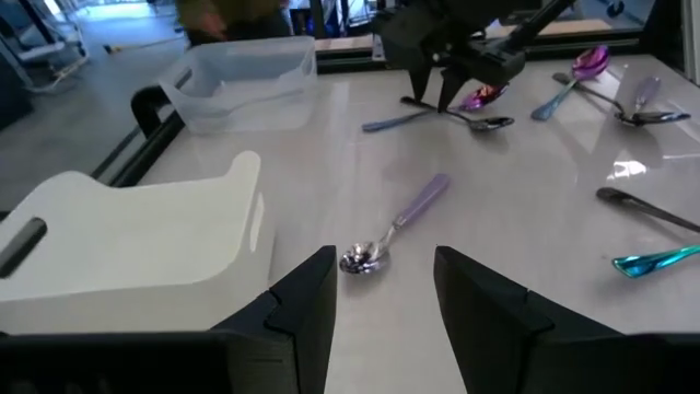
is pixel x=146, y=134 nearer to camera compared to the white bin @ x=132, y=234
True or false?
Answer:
False
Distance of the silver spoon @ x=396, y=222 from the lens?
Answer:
Close to 0.337m.
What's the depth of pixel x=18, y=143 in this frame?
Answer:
Depth: 2.446m.
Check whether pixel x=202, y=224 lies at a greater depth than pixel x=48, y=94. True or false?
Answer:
False
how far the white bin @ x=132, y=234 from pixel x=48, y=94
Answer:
Estimated: 3.833m.
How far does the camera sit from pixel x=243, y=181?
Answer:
That's 0.316m.
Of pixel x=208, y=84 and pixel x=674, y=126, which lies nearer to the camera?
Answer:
That would be pixel x=674, y=126.
